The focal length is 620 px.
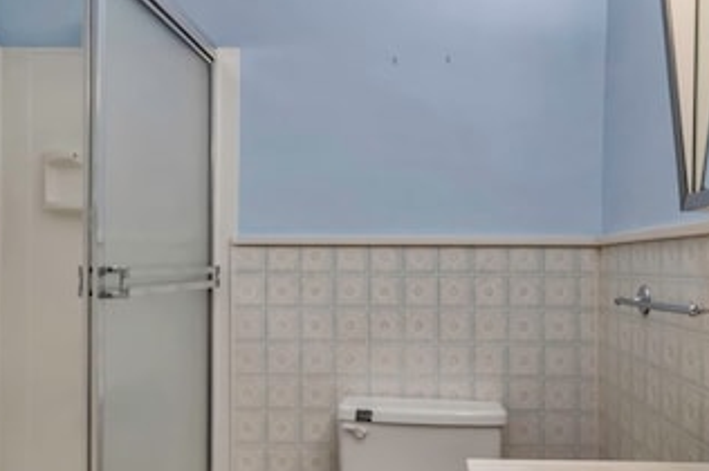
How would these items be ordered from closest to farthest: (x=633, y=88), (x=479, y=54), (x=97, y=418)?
(x=97, y=418), (x=633, y=88), (x=479, y=54)

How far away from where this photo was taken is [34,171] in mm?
2065

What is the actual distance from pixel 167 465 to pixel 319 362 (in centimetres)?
52

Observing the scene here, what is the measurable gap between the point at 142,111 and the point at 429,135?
84cm

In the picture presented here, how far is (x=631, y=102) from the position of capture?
170 cm

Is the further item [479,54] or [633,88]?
[479,54]

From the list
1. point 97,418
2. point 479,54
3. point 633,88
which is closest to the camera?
point 97,418

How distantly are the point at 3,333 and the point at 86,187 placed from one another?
895 millimetres

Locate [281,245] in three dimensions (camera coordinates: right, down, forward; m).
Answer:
(-0.22, 0.04, 1.99)

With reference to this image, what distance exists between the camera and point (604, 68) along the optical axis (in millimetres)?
1938

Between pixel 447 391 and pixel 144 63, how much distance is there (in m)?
1.25

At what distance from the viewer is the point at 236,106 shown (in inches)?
80.9

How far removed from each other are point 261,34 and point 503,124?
83 cm

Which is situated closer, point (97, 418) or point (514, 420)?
point (97, 418)

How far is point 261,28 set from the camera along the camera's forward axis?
81.8 inches

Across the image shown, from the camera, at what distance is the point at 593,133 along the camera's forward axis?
1.94 m

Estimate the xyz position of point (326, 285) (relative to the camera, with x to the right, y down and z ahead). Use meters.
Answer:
(-0.08, 0.17, 1.96)

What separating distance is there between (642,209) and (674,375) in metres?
0.47

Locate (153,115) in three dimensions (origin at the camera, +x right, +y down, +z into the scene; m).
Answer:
(-0.52, -0.31, 1.72)

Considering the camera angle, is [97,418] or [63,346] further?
[63,346]

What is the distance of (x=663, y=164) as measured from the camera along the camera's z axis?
1478 millimetres

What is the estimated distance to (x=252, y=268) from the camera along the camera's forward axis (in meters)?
2.00

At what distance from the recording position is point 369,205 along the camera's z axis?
6.53 feet
